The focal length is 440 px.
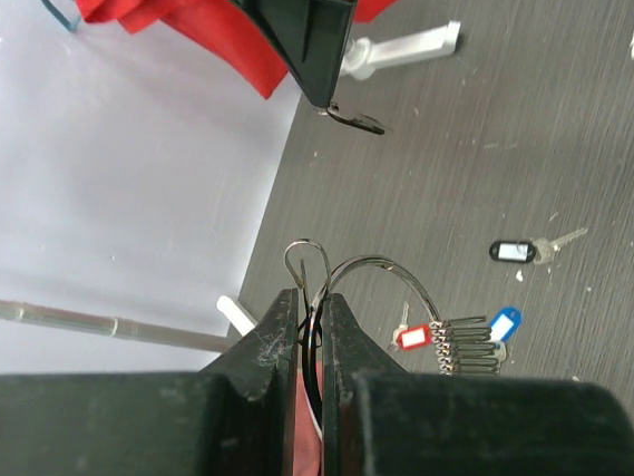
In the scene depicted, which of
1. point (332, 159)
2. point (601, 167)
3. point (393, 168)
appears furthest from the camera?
point (332, 159)

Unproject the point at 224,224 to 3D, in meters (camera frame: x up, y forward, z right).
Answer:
(0.025, 0.814, -0.172)

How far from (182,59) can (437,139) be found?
0.45 m

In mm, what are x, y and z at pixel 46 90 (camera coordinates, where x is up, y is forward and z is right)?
(211, 624, -389)

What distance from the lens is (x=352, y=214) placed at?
635 millimetres

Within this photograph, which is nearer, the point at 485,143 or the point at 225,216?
the point at 485,143

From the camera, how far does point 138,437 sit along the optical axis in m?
0.03

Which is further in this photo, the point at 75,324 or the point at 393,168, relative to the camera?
the point at 393,168

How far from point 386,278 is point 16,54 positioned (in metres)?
0.59

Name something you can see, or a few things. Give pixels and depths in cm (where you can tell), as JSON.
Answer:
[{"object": "keyring", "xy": [372, 263]}, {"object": "keys", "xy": [410, 338], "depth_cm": 49.8}]

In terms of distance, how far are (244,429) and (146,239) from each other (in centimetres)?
74.3

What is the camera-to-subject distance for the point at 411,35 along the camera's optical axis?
0.64 m

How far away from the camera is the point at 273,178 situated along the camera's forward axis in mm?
837

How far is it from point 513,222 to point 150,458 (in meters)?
0.47

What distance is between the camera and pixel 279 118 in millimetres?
844

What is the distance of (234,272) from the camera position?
0.84 meters

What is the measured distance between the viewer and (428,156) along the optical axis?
0.55m

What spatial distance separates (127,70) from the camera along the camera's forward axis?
681 millimetres
